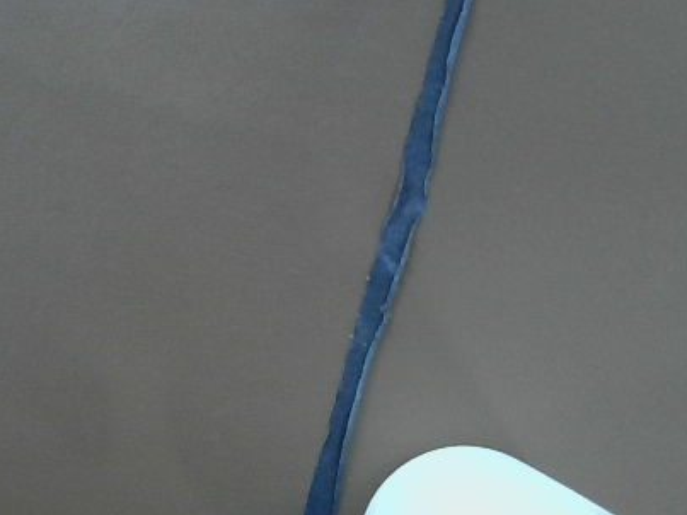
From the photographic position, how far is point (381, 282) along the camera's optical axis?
217mm

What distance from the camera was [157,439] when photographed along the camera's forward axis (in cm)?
21.6

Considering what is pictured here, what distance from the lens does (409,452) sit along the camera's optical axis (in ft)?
0.720

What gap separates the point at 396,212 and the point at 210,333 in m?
0.061

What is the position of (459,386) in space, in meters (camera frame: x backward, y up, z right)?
(-0.219, -0.035, 0.032)

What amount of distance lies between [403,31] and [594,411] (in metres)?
0.116

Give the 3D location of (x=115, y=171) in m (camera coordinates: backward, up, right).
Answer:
(-0.214, 0.023, -0.062)

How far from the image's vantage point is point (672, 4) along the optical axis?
0.713 ft

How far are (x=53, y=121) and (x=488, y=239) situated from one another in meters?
0.122

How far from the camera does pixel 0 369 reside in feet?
0.703

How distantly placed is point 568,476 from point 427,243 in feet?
0.249

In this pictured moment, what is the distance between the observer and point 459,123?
0.217 meters

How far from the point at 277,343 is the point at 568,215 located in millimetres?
87

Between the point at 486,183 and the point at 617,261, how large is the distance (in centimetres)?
4.2

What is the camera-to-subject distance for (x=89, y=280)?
21.4cm

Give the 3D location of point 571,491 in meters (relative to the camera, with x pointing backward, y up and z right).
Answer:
(-0.218, -0.064, 0.062)

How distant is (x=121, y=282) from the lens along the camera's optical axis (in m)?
0.215

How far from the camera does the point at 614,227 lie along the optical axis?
0.719ft
